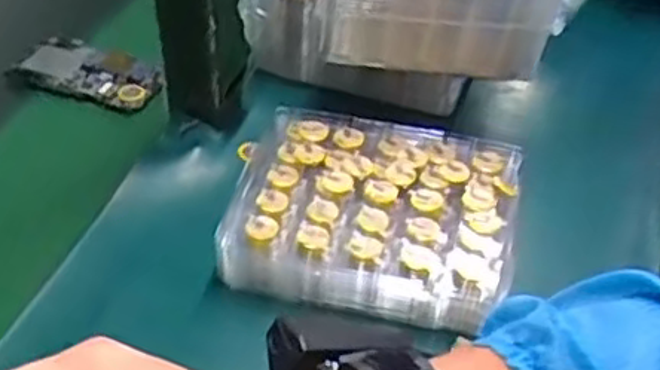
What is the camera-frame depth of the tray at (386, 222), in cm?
55.2
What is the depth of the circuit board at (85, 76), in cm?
69.8
